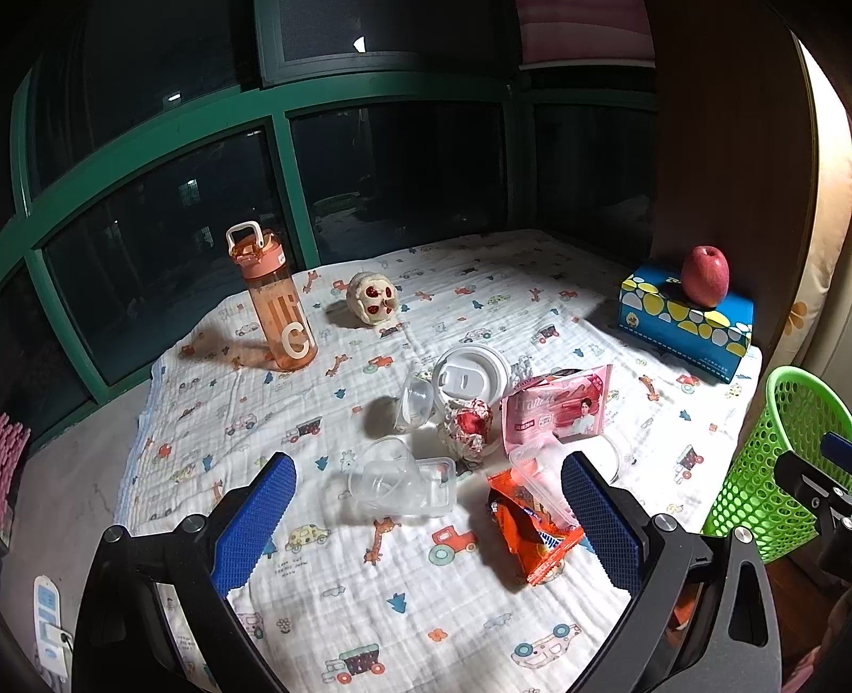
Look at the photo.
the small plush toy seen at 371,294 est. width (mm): 95
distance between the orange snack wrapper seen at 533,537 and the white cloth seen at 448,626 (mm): 101
